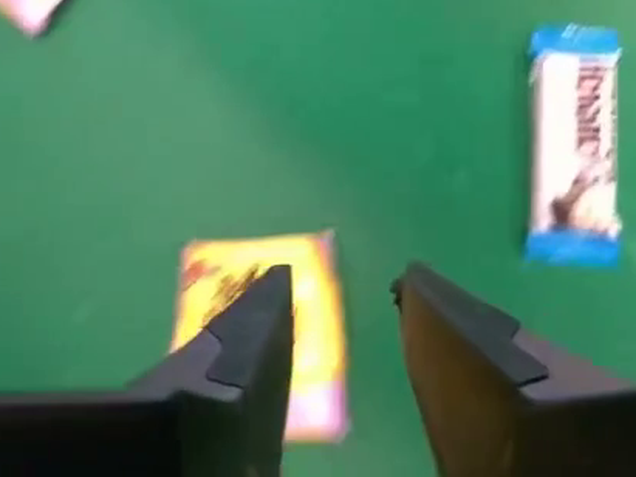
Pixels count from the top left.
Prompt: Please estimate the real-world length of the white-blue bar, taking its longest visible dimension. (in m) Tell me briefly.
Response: Along its longest axis, the white-blue bar measures 0.100 meters.

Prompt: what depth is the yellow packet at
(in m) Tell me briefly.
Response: The distance between the lens and the yellow packet is 0.205 meters.

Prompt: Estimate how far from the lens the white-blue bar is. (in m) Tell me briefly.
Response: Seen from the camera, the white-blue bar lies at a depth of 0.195 meters.

